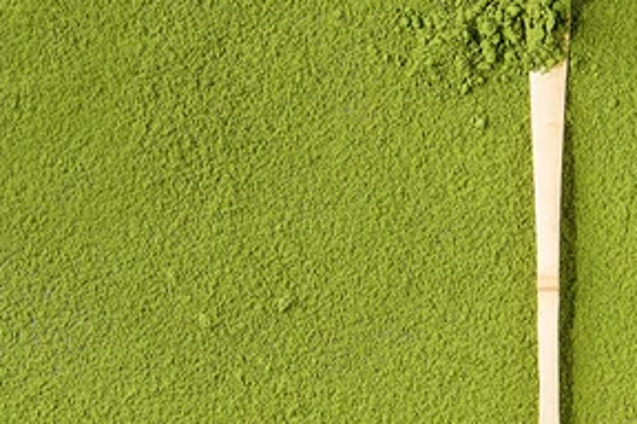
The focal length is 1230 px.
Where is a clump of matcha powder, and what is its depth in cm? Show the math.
Location: (483, 18)
Endpoints: (403, 25), (567, 12)
Size in pixels = sqrt((567 - 403)^2 + (25 - 12)^2) = 165 px
Actual size ≈ 4.3 cm
Depth = focal length * actual size / size in pixels = 1230 * 4.3 / 165 = 32.1 cm
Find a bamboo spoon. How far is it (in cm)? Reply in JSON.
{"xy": [547, 299], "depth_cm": 32.4}
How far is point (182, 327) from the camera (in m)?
0.335
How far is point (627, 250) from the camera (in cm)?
33.2
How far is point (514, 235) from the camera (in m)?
0.332
